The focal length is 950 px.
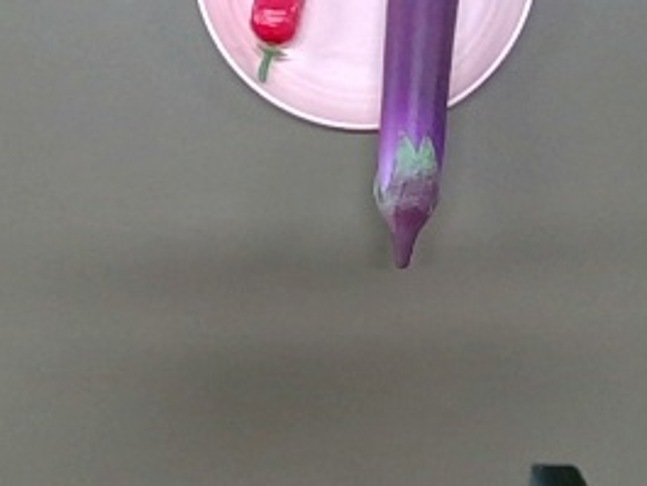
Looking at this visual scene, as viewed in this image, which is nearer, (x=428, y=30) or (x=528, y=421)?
(x=428, y=30)

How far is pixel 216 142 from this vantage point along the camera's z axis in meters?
0.574

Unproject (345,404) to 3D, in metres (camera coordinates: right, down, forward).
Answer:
(0.014, 0.099, 0.606)

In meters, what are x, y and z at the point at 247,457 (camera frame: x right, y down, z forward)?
(-0.048, 0.133, 0.616)

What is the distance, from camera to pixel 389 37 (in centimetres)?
51.3

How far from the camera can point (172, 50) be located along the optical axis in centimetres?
56.3

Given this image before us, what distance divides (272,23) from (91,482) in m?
0.315

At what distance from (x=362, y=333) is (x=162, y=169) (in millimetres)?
159

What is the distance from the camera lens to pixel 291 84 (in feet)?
1.819

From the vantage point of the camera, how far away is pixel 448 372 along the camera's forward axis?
23.62 inches

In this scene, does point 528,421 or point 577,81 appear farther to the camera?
point 528,421

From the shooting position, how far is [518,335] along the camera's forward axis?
0.594 meters

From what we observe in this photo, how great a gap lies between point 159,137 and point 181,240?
6.5 cm

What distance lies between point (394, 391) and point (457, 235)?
106mm

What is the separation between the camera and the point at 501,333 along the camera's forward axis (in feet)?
1.948

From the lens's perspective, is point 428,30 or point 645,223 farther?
point 645,223

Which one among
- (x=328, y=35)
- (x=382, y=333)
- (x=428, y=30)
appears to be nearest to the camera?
(x=428, y=30)

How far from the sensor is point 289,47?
1.820ft

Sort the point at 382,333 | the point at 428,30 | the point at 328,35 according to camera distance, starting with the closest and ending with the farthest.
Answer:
the point at 428,30 → the point at 328,35 → the point at 382,333

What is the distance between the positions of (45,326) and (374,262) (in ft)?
0.691

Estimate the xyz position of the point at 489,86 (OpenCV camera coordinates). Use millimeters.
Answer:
(99, -94, 562)

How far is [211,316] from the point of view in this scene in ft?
1.960
